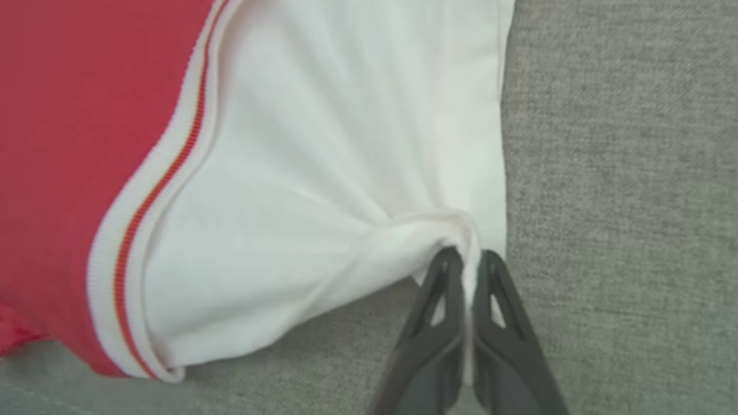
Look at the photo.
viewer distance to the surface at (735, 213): 11.5cm.
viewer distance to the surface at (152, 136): 15.8cm.
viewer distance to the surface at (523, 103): 13.8cm.
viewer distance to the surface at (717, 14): 12.2cm.
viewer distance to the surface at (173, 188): 14.8cm.
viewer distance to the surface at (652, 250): 12.2cm.
